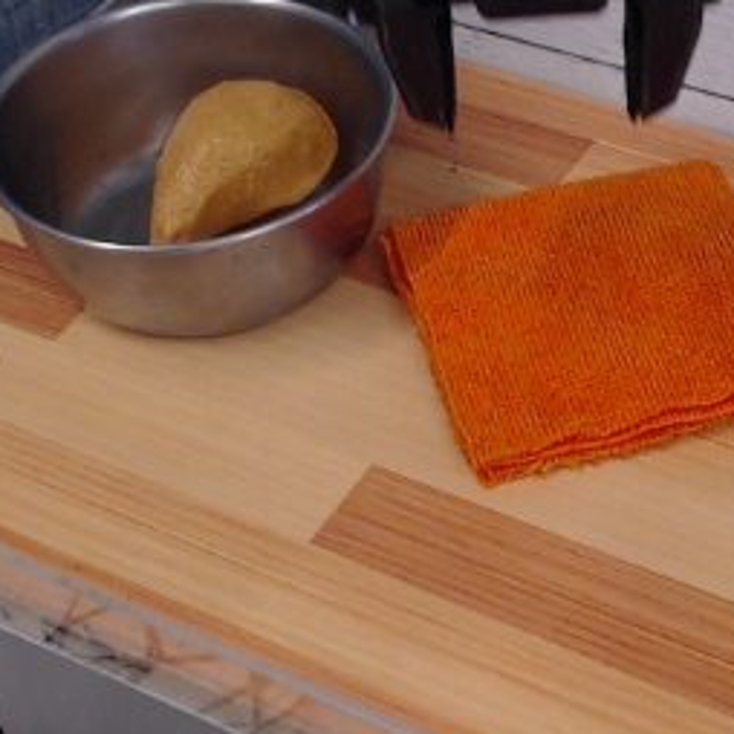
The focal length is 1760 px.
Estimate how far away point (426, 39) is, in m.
0.428
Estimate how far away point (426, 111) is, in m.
0.451
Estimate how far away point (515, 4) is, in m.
0.392
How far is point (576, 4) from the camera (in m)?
0.393
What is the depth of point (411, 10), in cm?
42.0
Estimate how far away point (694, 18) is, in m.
0.428
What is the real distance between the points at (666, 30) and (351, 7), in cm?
7.7
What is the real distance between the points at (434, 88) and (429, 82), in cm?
0.3
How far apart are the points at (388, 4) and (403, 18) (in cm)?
0.6
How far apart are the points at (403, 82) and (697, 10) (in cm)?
7.6
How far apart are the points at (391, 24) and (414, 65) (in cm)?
1.5
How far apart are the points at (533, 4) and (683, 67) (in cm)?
6.3
